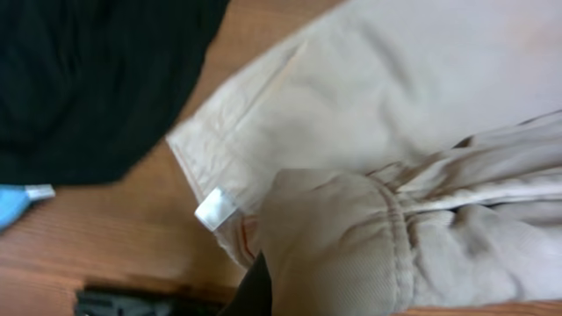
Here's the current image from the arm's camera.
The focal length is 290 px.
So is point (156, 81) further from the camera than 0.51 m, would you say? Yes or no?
No.
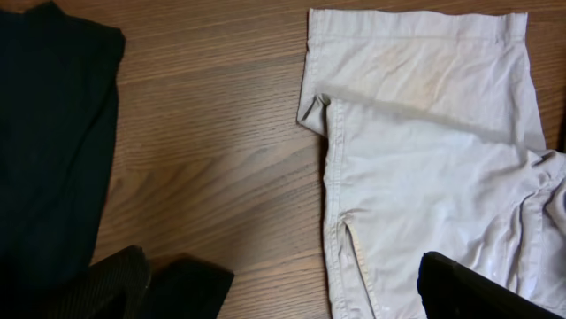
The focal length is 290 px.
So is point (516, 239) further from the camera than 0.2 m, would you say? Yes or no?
Yes.
